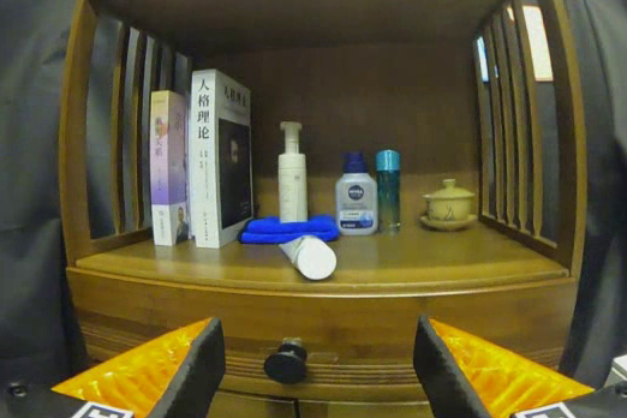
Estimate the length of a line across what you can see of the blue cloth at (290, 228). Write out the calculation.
True size ≈ 13.1 cm
Edges: (242, 231), (336, 227)
Size in pixels = √((336 − 242)² + (231 − 227)²) = 94 px
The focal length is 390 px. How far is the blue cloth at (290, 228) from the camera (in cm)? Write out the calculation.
Distance from the camera = focal length × true size ÷ size in pixels = 390 × 13.1 ÷ 94 = 54.4 cm
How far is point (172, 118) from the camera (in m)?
0.513
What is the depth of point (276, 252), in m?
0.471
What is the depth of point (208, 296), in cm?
34.1
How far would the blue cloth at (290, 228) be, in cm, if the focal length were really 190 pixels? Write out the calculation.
Distance from the camera = focal length × true size ÷ size in pixels = 190 × 13.1 ÷ 94 = 26.5 cm
